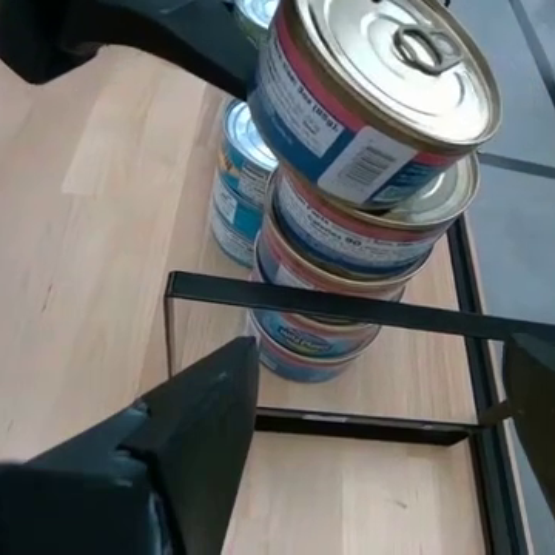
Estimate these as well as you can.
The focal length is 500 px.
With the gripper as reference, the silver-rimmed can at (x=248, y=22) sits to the left.
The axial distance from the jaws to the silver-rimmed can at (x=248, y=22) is 13.2 centimetres.
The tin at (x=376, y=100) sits 8.5 centimetres from the gripper's fingertips.
